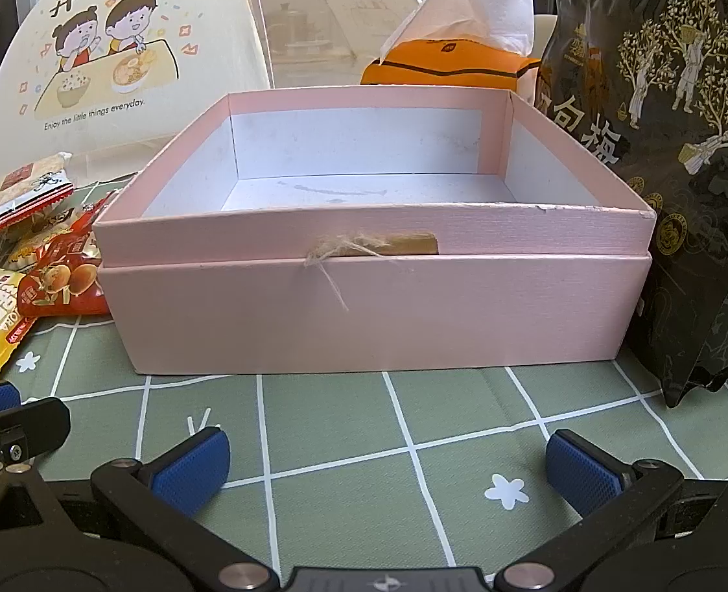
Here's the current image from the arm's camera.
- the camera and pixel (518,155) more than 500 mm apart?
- no
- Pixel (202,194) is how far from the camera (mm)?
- 256 mm
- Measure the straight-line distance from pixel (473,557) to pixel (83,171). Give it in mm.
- 422 mm
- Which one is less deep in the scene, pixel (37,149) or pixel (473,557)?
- pixel (473,557)
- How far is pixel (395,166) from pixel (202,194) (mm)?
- 139 mm
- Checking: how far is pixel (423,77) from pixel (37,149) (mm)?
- 363 mm
